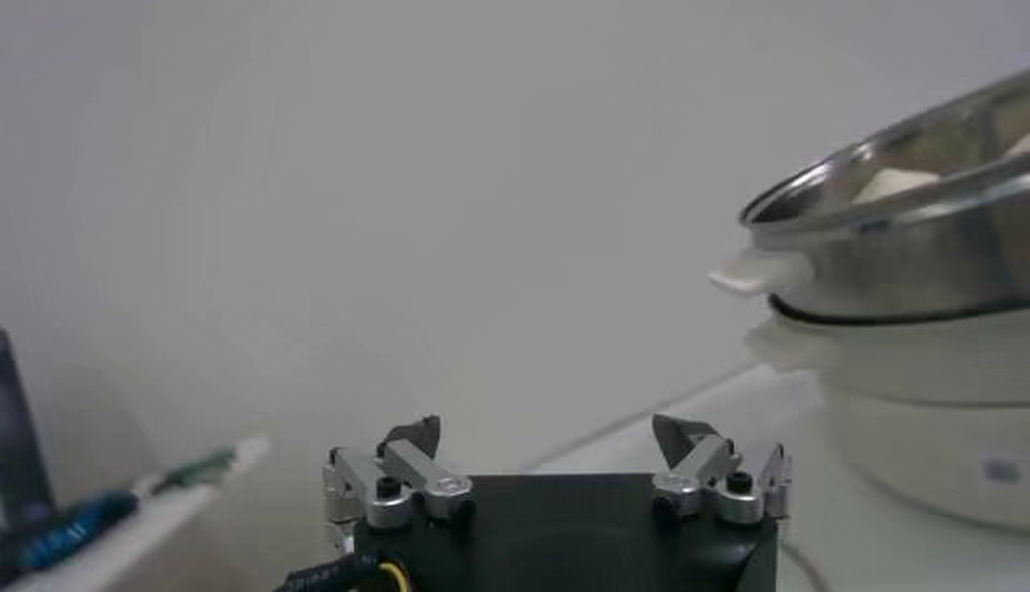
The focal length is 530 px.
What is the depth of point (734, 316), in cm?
67.3
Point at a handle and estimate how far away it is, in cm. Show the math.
Location: (763, 272)
Opposite edges: (712, 279), (808, 262)
Apparent size = √((808 − 712)² + (279 − 262)²) = 97 px
Physical size ≈ 6.6 cm
Depth = focal length × physical size / apparent size = 530 × 6.6 / 97 = 36.1 cm
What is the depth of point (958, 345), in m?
0.280
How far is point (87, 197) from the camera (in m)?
0.670
